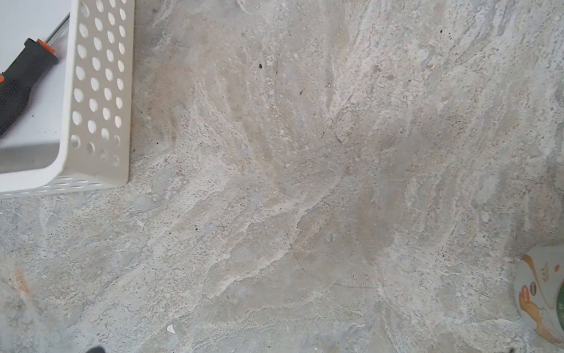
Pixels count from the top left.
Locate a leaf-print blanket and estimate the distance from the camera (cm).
Not in view.
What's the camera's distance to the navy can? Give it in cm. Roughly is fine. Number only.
Navy can not found.
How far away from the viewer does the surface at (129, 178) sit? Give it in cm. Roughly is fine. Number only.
31
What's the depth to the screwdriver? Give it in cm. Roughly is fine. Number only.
32
